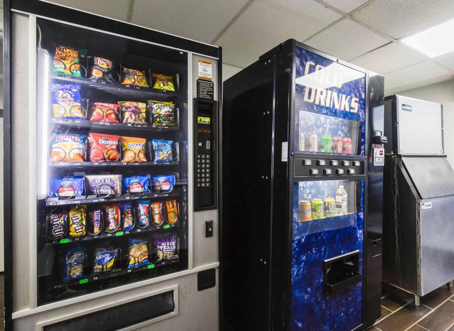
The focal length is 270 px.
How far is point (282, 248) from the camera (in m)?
1.240
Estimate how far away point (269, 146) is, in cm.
130.8
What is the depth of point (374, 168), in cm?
152.9
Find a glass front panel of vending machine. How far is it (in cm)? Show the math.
Location: (109, 162)
Edge pixels: (109, 35), (109, 287)
Apparent span = 287 - 35 = 252 px
Physical span ≈ 114.0 cm
Depth = focal length * physical span / apparent span = 270 * 114.0 / 252 = 122.1 cm
